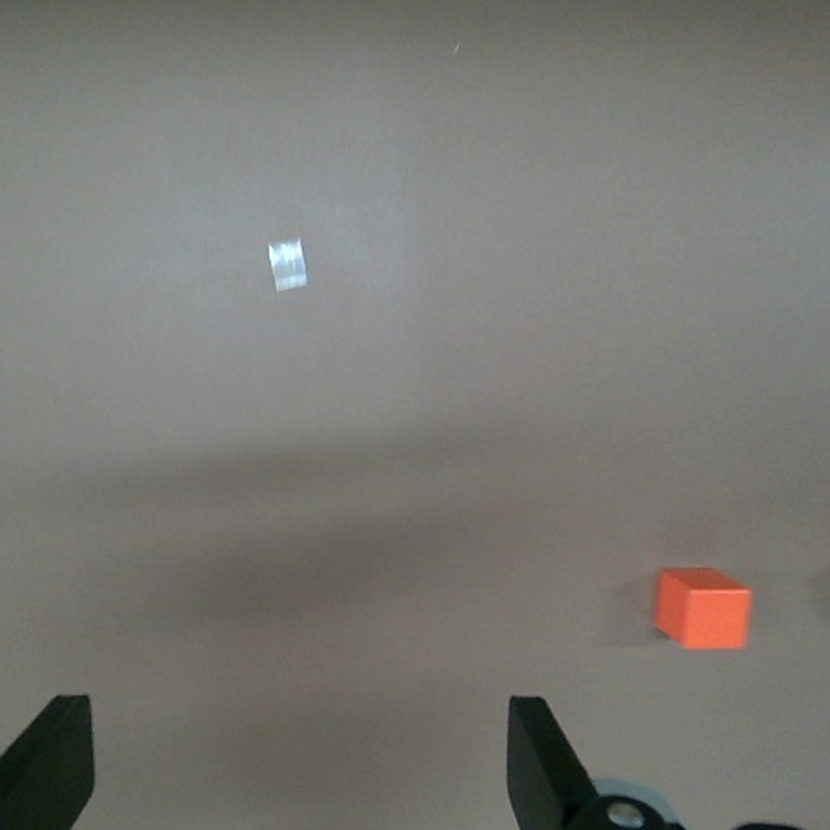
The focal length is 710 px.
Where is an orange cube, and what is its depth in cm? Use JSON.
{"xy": [701, 610], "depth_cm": 54.3}
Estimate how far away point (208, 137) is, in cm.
49.8
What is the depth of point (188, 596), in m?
0.553
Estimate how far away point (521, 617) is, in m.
0.581
